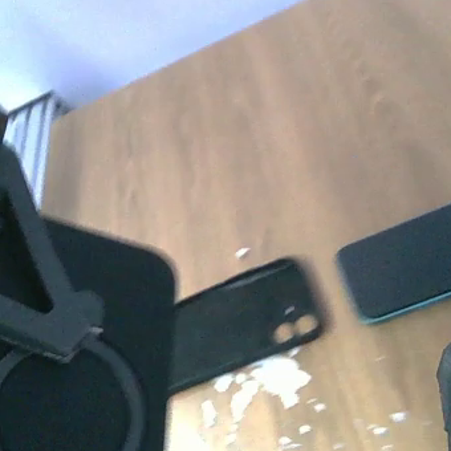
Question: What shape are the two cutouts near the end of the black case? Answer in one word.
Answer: Round

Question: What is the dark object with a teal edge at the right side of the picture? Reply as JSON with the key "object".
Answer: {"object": "phone"}

Question: Q: in the gripper's frame, how should the end effector translate to align with the case seen at (70, 413)? (Unit: centimetres) Roughly is fine.
Answer: left: 5, then down: 7

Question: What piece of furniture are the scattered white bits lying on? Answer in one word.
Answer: Table

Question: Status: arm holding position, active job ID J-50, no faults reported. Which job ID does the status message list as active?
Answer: The active job ID is J-50.

